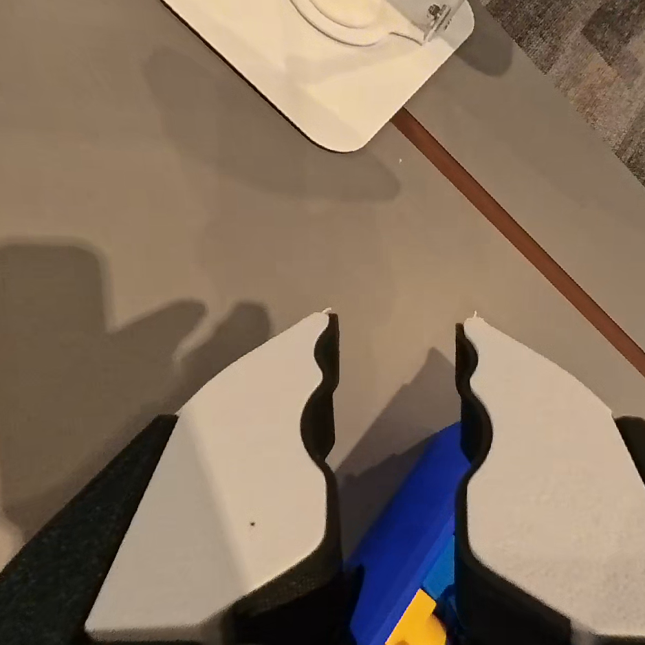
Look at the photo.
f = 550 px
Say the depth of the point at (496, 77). Measured from the camera, the point at (496, 77) is 18.4 inches away.
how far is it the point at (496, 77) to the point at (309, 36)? As the crow flies, the point at (496, 77) to the point at (309, 36) is 6.6 inches.
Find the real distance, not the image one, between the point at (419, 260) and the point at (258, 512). The Euclidean distance from the point at (419, 260) to the point at (258, 512) measures 12.6 inches.
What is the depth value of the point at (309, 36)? Measured from the camera, the point at (309, 36) is 15.7 inches away.
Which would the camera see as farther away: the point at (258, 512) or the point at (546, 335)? Seen from the camera, of the point at (258, 512) and the point at (546, 335) the further one is the point at (546, 335).
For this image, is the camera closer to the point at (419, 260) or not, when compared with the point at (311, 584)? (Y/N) N
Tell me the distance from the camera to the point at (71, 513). The point at (71, 513) has a depth from the camera of 3.1 inches.
